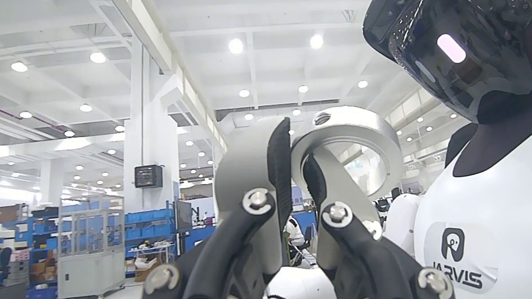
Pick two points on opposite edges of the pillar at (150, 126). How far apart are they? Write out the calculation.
Real size ≈ 126.3 cm
Edge pixels: (124, 126), (177, 127)
Size in the image = √((177 − 124)² + (127 − 126)²) = 53 px
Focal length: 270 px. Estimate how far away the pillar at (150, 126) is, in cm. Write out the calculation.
Depth = focal length × real size ÷ size in the image = 270 × 126.3 ÷ 53 = 643.4 cm
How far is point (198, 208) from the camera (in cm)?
806.7
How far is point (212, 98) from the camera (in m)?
8.448
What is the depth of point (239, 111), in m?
9.251
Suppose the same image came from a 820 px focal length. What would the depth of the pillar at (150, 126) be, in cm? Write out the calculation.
Depth = focal length × real size ÷ size in the image = 820 × 126.3 ÷ 53 = 1954.1 cm
